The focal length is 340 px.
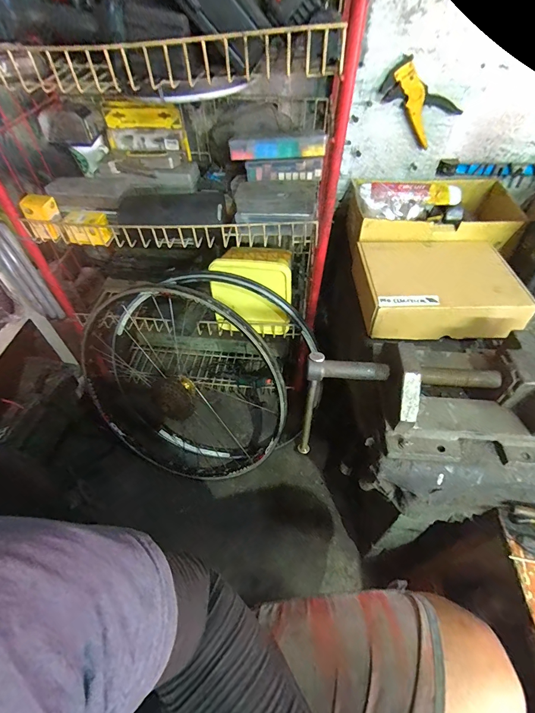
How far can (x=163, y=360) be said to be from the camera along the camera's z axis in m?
1.246

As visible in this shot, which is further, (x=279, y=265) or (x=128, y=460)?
(x=128, y=460)

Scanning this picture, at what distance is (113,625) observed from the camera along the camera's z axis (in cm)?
19.0

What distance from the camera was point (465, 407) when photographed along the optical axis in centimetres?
48.3

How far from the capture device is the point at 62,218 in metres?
0.705

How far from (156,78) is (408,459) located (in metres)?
0.666

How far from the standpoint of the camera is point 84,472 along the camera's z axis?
0.955 m

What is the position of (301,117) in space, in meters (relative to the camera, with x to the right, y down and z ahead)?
(0.079, -0.563, 0.798)

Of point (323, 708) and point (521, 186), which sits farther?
point (521, 186)

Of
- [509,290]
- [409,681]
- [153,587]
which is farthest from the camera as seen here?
[509,290]

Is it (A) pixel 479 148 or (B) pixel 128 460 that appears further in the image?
(B) pixel 128 460

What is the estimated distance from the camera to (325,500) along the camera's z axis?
975 mm

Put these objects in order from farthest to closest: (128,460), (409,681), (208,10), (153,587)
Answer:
(128,460) → (208,10) → (409,681) → (153,587)

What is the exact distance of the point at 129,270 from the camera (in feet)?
3.550

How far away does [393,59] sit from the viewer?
654 mm

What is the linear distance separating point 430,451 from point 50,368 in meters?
0.937

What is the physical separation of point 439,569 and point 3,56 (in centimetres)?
117.2

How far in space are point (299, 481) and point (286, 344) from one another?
43.8cm

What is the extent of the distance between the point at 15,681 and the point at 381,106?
0.931 metres

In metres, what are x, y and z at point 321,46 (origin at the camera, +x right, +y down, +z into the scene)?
(0.072, -0.418, 0.455)

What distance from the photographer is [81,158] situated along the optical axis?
2.595 ft

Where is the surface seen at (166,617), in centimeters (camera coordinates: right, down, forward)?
(-7.3, 18.8, 24.4)

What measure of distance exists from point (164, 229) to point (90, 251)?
582 millimetres
